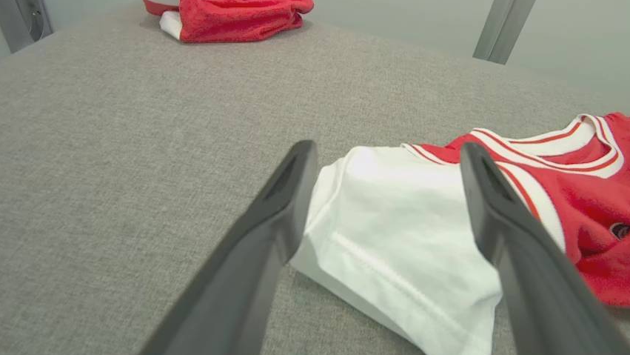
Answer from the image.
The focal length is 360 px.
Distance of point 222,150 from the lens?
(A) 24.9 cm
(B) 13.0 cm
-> A
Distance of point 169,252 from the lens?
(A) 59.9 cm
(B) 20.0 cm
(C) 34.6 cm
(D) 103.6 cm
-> B
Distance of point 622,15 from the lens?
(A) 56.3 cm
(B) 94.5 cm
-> A
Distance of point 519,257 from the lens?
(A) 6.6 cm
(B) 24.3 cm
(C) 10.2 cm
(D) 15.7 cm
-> A
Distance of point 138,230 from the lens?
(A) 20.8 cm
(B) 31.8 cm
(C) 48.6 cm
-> A
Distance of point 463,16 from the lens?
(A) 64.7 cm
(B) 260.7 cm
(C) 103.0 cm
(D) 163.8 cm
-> A
